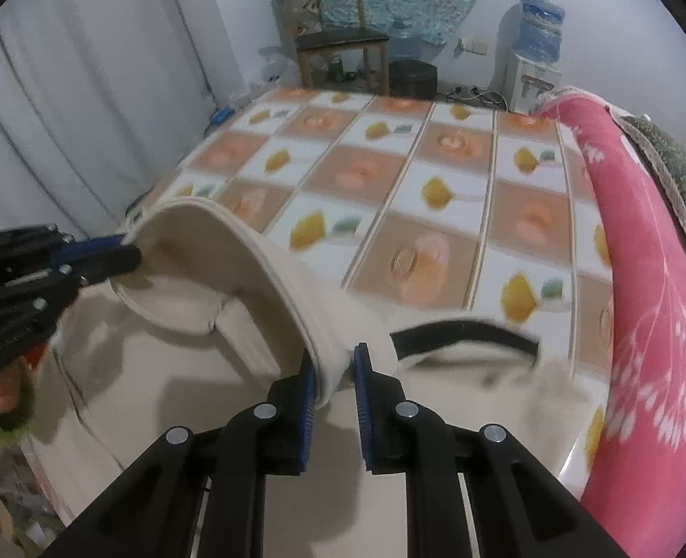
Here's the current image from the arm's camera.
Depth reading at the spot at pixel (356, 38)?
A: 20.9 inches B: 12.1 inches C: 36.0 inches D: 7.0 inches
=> C: 36.0 inches
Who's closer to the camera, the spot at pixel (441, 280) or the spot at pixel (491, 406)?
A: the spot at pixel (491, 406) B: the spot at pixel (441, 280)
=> A: the spot at pixel (491, 406)
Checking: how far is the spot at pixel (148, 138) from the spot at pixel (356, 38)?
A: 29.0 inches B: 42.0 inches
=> B: 42.0 inches
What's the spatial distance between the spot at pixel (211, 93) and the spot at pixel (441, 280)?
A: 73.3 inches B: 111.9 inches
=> A: 73.3 inches
